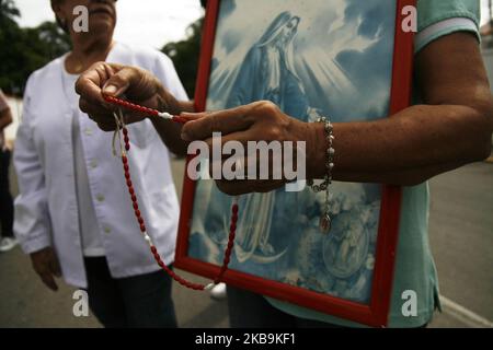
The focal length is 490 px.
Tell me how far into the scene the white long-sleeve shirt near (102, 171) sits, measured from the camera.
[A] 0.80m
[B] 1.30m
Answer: [B] 1.30m
